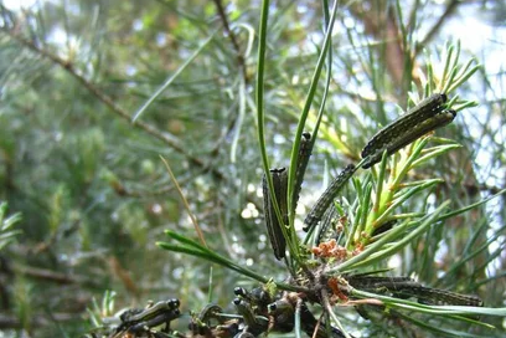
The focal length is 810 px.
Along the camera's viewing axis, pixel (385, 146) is 168 millimetres out.
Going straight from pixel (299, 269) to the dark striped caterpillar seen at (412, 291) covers 24 millimetres.
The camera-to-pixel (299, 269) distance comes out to 173 millimetres.
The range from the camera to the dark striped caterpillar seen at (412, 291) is 170 millimetres.
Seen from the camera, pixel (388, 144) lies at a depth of 167 millimetres.
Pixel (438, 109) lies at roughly 162 millimetres from the camera.
